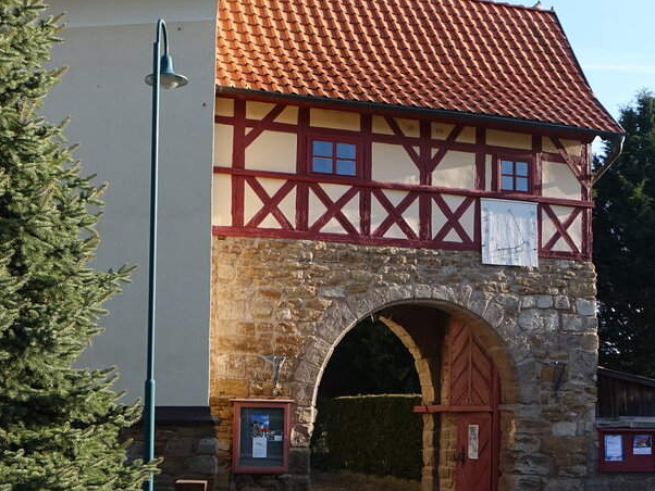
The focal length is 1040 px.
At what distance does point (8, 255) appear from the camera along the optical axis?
23.0 ft

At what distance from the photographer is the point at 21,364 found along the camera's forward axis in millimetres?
7287

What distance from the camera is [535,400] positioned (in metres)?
16.4

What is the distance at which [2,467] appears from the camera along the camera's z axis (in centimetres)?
686

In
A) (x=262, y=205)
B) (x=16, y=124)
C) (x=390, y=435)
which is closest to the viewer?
(x=16, y=124)

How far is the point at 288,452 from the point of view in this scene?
14785 mm

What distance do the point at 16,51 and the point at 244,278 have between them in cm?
790

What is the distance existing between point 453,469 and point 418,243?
529 cm

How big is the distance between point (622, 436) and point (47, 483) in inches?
458

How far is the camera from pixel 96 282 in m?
7.99

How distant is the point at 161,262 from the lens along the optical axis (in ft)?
47.5

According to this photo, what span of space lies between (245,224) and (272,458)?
3445 mm

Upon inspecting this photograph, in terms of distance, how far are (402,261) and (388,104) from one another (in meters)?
2.37

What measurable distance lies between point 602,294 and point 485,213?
13.1 meters

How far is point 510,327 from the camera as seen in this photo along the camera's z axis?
53.7ft

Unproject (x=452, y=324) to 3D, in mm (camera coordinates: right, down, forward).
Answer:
(2366, 1499, 19695)

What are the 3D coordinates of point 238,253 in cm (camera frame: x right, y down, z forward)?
(-129, 13, 1532)

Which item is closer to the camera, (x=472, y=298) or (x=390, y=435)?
(x=472, y=298)

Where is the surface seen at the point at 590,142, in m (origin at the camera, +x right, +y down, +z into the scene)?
(4.41, -1.72, 17.57)

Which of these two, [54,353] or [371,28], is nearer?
[54,353]

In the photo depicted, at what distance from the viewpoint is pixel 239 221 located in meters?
15.4

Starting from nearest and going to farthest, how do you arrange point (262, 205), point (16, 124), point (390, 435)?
point (16, 124) < point (262, 205) < point (390, 435)

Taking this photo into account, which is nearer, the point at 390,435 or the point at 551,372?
the point at 551,372
